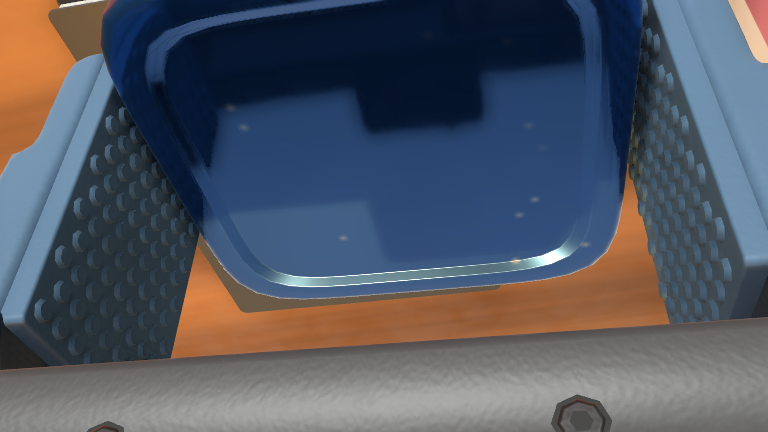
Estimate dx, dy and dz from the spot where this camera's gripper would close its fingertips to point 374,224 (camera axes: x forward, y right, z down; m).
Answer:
(0.003, -0.003, 0.021)

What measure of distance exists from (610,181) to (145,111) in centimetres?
7.5

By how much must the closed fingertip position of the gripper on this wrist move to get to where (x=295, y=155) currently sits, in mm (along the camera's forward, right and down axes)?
(-10, -16, 10)

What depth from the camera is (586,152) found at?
11.8 cm

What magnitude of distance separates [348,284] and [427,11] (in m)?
0.065

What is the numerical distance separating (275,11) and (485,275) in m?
0.069

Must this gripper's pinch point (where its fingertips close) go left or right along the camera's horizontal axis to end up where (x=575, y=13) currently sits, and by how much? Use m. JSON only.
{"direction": "right", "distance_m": 0.024}

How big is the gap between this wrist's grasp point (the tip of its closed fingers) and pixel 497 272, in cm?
3.9

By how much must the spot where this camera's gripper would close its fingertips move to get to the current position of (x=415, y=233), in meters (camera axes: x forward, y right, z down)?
(0.005, 0.004, 0.023)

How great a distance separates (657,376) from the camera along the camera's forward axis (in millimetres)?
63

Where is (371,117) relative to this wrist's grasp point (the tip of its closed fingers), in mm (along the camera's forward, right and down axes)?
(-17, -3, 4)

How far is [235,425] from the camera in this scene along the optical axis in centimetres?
6.7

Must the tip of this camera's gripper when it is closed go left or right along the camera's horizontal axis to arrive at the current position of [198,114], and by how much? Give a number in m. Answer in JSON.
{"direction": "left", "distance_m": 0.030}

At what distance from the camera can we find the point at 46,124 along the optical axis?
0.112 metres

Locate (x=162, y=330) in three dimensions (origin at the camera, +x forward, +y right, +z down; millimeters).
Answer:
(125, -37, 19)

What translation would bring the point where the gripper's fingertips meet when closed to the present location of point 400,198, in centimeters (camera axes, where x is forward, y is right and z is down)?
(-0.2, 0.1, 1.7)

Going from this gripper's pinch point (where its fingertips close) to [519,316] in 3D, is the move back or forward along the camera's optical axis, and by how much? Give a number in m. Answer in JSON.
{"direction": "forward", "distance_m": 0.316}

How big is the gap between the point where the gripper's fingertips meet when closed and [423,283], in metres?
0.037

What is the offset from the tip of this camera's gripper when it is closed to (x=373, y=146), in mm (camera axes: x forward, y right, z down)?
(-12, -3, 8)

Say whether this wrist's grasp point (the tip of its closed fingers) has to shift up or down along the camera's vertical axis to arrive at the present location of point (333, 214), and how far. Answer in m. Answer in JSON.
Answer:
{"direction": "down", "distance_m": 0.019}
